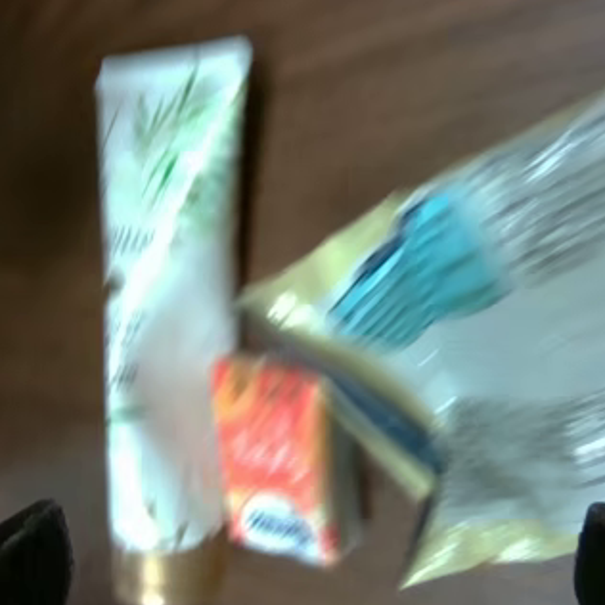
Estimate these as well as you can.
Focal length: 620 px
The side of the image the gold cap near (165,581) must move toward to reach the small orange packet is the right.
The gold cap near (165,581) is the target; the vertical direction the white Pantene tube needs to travel in the image is down.
Shifting the small orange packet near (284,452) onto where the white Pantene tube near (169,92) is means going, along the camera's axes, 1.6 inches left, 5.0 inches up and 0.1 inches back.
